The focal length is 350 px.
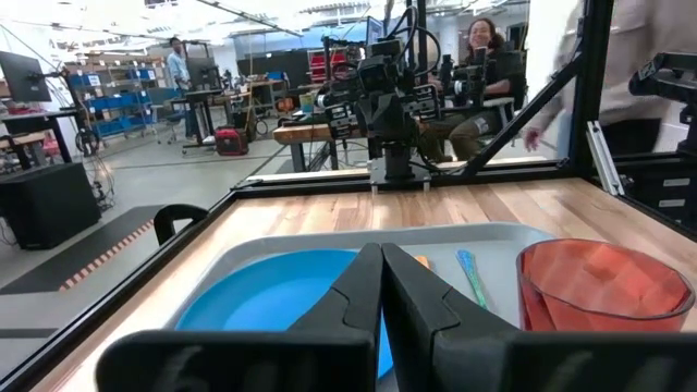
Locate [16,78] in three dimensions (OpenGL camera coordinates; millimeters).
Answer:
(-2851, 1026, -2984)

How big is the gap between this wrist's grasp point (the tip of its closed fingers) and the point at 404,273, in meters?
0.027

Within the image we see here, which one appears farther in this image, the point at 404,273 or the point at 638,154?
the point at 638,154

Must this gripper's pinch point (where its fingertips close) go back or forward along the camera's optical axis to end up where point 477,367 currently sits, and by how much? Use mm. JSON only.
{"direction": "back", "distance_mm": 65}

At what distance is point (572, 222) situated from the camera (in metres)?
0.537

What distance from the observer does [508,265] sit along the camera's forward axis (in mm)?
444

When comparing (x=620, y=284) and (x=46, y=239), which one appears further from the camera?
(x=46, y=239)

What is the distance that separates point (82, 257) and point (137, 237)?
373mm

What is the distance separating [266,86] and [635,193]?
5.255m

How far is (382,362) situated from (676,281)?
212 millimetres

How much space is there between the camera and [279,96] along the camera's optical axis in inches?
212.28

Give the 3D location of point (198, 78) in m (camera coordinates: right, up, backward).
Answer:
(-2.258, 1.784, -5.206)

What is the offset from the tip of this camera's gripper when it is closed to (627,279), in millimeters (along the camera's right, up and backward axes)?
(182, -36, -132)

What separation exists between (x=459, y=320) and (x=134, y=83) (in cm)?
611.1

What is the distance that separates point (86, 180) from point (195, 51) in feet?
9.458

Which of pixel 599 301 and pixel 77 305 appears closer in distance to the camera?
pixel 599 301

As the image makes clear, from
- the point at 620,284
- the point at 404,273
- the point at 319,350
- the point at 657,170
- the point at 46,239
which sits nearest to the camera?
the point at 319,350

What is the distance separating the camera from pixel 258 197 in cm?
79.3

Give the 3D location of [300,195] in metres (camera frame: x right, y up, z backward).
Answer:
(-0.113, 0.008, -0.783)

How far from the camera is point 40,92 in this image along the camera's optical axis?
10.525 ft

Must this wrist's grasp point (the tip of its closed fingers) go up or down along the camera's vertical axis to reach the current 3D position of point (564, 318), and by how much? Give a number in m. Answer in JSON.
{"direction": "down", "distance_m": 0.055}

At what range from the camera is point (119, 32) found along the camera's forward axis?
15.868ft

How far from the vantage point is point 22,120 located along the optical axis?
3025mm

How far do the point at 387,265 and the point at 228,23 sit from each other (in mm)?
6051

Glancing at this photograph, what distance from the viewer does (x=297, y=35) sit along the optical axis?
206.56 inches

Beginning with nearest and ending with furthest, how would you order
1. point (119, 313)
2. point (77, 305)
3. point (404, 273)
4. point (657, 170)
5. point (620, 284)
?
point (404, 273), point (620, 284), point (119, 313), point (657, 170), point (77, 305)

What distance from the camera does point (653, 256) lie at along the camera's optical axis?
1.414 ft
